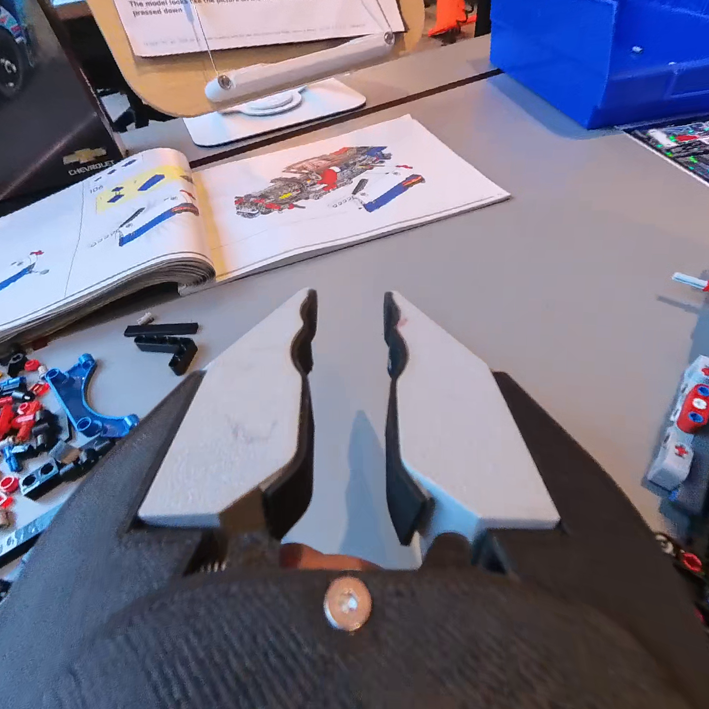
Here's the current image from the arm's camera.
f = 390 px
> What's the range from the camera to the point at (60, 484)?
[A] 0.041 m
[B] 0.089 m
[C] 0.193 m
[D] 0.420 m
[C] 0.193 m
> closer to camera: the point at (526, 368) or the point at (567, 55)?
[A] the point at (567, 55)
[B] the point at (526, 368)
[B] the point at (526, 368)
> How much extra depth does the point at (49, 30) have over the point at (588, 297)?
[A] 0.294 m
[B] 0.158 m
[C] 0.085 m
[D] 0.546 m
[C] 0.085 m
> Estimate depth: the point at (196, 167).
[A] 0.255 m
[B] 0.412 m
[C] 0.157 m
[D] 0.666 m
[B] 0.412 m
